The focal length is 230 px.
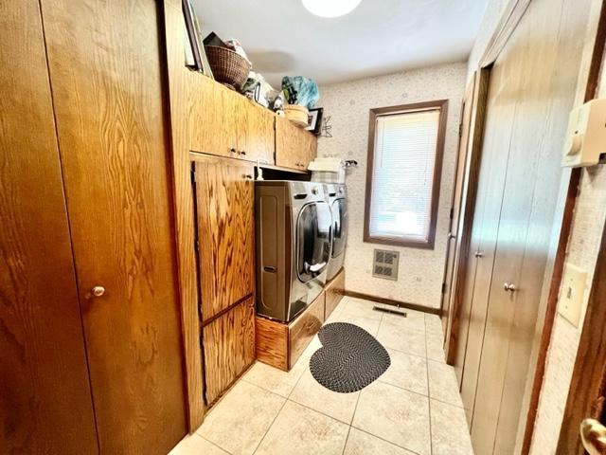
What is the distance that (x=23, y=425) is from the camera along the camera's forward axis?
0.72m

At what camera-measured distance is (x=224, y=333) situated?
151cm

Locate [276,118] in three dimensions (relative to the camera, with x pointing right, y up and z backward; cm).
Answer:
(-23, 91, -192)

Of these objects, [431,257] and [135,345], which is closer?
[135,345]

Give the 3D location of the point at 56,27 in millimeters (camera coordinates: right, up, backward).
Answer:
(-781, 631, -725)

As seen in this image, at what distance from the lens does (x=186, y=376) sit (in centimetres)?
125

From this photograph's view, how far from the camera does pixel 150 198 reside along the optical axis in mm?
1022

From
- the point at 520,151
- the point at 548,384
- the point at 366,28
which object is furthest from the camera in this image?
the point at 366,28

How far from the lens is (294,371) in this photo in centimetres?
176

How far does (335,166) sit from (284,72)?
3.69 ft

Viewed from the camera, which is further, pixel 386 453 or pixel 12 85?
pixel 386 453

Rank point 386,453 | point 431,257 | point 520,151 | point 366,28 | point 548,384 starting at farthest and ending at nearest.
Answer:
point 431,257 > point 366,28 > point 386,453 > point 520,151 > point 548,384

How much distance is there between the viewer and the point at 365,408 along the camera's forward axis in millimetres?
1472

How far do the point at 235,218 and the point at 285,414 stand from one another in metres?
1.27

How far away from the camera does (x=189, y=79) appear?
1164 millimetres

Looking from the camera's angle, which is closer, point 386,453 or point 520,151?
point 520,151

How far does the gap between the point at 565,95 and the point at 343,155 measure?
2.20 metres

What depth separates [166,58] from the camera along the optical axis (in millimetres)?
1031

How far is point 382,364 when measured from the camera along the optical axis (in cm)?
183

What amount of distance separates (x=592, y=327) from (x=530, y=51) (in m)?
1.09

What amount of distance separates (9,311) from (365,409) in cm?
175

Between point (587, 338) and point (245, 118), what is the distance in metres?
1.76

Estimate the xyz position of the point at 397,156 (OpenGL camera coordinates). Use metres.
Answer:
(1.05, 0.79, -2.56)
